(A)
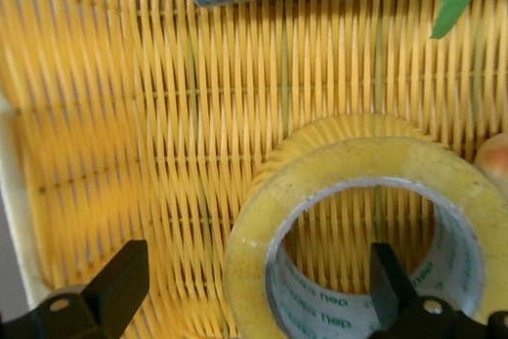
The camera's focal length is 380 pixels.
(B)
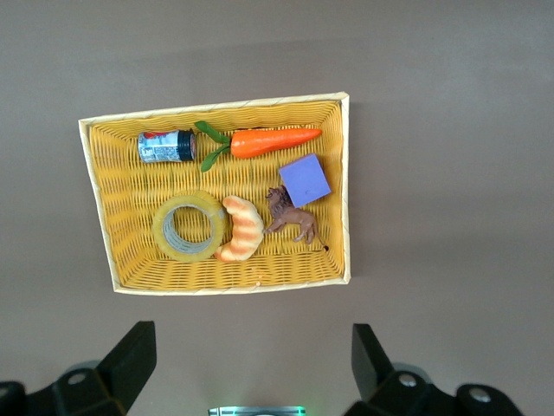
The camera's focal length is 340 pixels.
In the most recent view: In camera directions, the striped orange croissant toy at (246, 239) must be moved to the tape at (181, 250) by 10.6 cm to the left, 2.0 cm down and 0.1 cm forward.
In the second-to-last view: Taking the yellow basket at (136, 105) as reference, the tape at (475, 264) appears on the right side in the photo.
